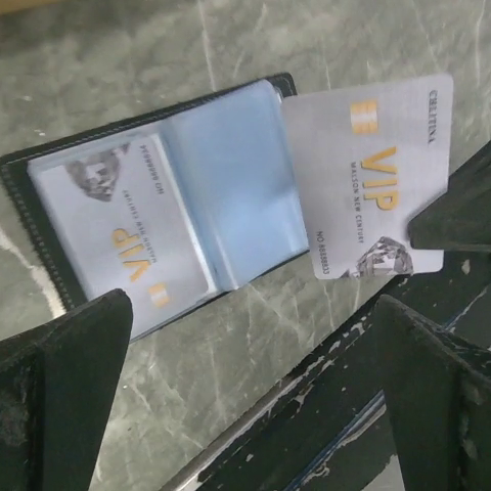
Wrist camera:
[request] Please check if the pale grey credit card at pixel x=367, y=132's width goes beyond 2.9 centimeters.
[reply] Yes
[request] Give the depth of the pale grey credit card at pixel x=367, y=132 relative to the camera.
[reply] 14.8 centimeters
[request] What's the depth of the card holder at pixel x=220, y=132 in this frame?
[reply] 22.7 centimeters
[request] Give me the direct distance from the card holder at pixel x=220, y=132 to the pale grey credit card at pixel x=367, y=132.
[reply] 10.0 centimeters
